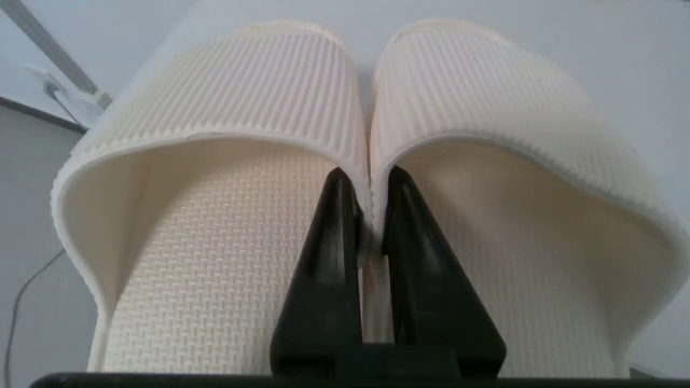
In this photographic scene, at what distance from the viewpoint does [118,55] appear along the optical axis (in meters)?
0.71

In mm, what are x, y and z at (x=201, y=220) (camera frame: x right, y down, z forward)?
(-57, 11, 142)

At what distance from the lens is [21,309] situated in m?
1.01

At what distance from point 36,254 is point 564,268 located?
1401mm

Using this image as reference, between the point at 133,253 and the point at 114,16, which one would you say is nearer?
the point at 133,253

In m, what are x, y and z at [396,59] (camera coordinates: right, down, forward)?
(0.022, -0.056, 0.149)

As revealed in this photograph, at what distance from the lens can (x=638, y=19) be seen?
11.44 inches

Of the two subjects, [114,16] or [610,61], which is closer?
[610,61]

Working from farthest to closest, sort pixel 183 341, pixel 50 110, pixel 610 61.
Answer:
pixel 50 110 → pixel 610 61 → pixel 183 341

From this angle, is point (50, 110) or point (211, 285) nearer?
point (211, 285)

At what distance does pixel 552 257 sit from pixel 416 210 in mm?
67

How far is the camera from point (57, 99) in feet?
3.40

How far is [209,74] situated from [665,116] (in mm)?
298

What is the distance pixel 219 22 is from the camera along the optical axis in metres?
0.29

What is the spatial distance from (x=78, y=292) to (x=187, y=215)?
3.836 feet

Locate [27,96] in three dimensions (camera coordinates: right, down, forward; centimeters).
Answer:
(-100.9, -30.8, 112.2)

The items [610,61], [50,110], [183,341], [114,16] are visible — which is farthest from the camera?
[50,110]

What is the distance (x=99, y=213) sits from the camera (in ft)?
0.40

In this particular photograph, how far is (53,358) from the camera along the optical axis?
96.1cm

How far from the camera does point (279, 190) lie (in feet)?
0.49

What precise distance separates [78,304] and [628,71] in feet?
4.27

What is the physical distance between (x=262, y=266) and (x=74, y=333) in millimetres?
1176

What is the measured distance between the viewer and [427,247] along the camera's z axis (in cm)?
8.7
